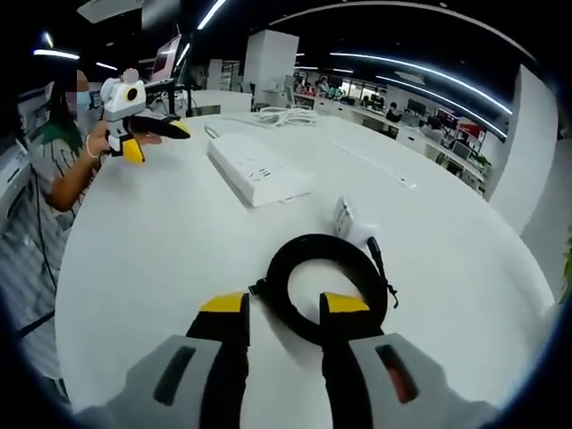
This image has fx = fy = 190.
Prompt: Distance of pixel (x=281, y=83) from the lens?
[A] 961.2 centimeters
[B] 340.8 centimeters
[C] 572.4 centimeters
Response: [B] 340.8 centimeters

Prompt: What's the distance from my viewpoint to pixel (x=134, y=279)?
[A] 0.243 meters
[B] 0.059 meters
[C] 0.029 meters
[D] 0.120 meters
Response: [D] 0.120 meters

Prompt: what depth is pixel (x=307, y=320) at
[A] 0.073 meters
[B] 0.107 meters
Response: [B] 0.107 meters

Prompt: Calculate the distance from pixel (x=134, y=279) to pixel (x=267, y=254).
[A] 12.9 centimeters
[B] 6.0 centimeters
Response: [A] 12.9 centimeters

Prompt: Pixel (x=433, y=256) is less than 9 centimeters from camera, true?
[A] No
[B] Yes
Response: [A] No

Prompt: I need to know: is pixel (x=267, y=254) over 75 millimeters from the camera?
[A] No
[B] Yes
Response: [B] Yes

